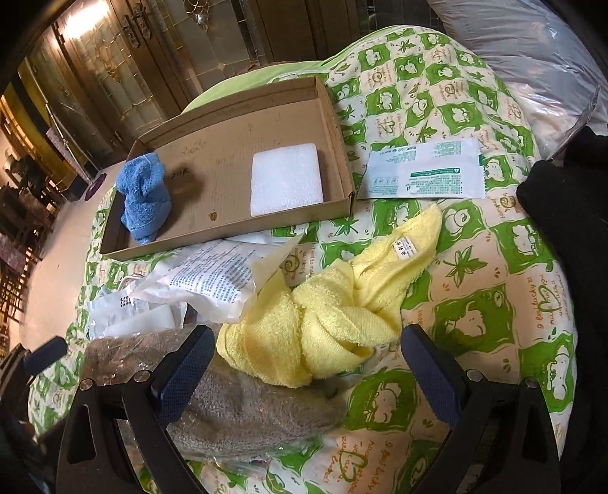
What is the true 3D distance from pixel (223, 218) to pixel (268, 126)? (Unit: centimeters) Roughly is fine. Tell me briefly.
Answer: Taking depth into account, pixel (223, 218) and pixel (268, 126) are 16cm apart.
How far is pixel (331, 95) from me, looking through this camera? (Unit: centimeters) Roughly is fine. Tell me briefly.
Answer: Pixel (331, 95) lies at roughly 29cm from the camera.
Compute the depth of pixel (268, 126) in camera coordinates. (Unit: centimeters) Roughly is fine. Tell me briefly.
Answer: Pixel (268, 126) has a depth from the camera of 31cm.
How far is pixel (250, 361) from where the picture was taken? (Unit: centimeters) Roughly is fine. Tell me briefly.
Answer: From the lens, pixel (250, 361) is about 15cm away.
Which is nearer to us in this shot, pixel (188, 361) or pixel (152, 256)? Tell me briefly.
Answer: Of pixel (188, 361) and pixel (152, 256), the lower depth value goes to pixel (188, 361).
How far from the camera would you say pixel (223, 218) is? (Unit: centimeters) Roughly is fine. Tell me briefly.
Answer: The camera sees pixel (223, 218) at a depth of 26cm.
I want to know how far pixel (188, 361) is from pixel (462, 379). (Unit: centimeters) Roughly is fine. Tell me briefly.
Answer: The distance separating pixel (188, 361) and pixel (462, 379) is roughly 11cm.
